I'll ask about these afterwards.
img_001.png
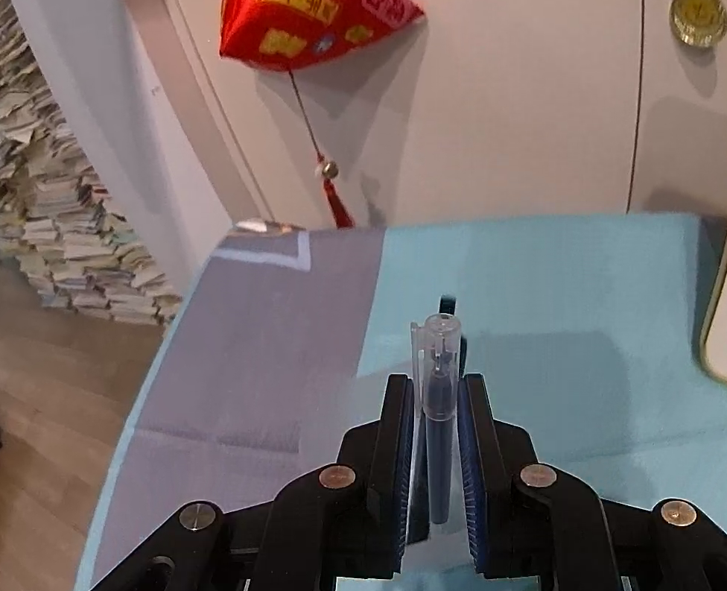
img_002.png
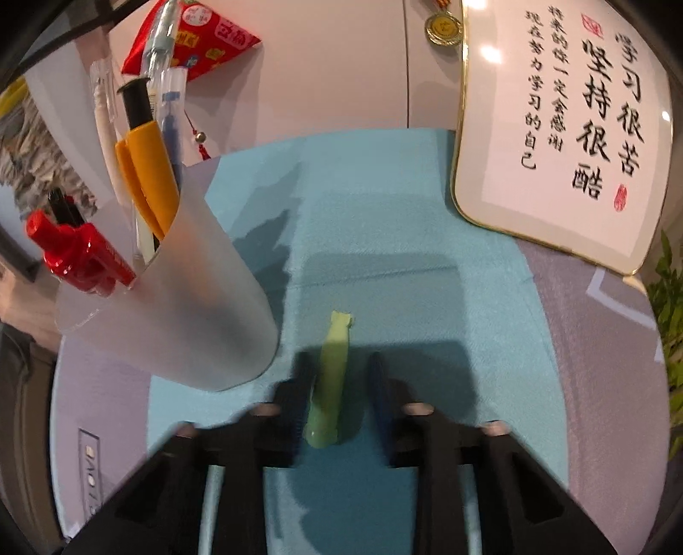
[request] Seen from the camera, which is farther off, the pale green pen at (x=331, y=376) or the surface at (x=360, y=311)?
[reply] the surface at (x=360, y=311)
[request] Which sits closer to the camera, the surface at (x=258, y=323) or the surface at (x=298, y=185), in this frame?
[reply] the surface at (x=258, y=323)
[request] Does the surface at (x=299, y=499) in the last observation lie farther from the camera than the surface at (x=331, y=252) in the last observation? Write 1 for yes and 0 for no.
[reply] 0
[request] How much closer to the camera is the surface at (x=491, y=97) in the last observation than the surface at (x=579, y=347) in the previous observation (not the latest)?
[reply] 146 mm
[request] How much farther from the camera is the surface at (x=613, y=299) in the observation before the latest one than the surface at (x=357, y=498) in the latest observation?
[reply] 168 mm
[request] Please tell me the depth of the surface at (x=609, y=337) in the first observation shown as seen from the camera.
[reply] 247 mm
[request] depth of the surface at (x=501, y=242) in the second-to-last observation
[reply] 324 mm
